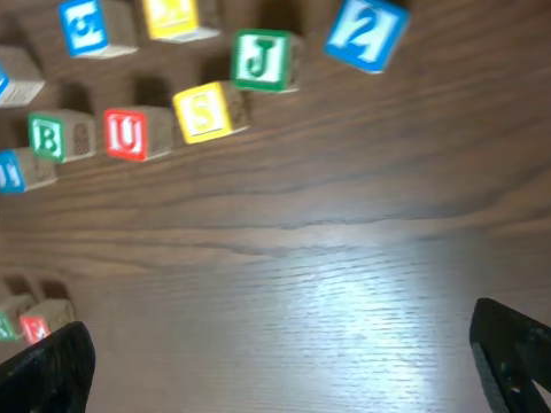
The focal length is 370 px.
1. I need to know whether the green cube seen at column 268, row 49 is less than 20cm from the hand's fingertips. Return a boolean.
true
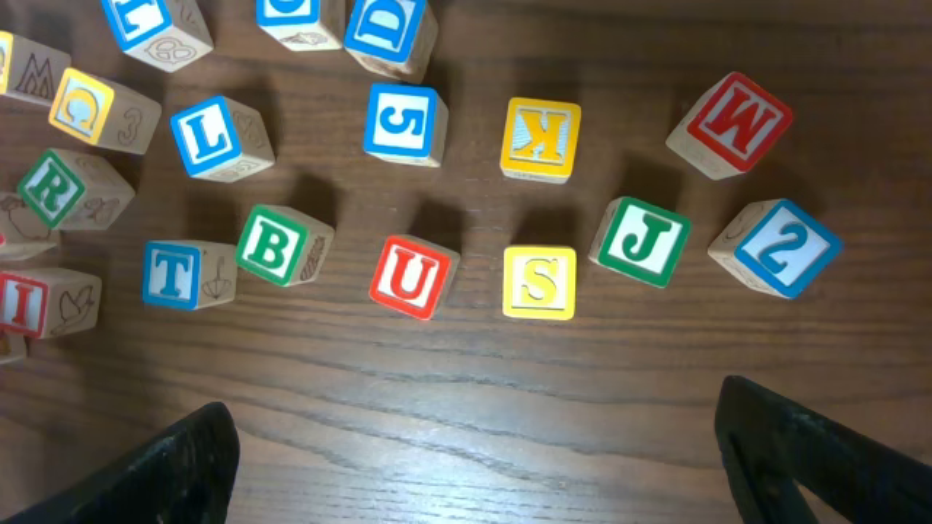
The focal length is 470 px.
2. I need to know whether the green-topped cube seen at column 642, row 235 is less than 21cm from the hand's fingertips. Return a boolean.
true
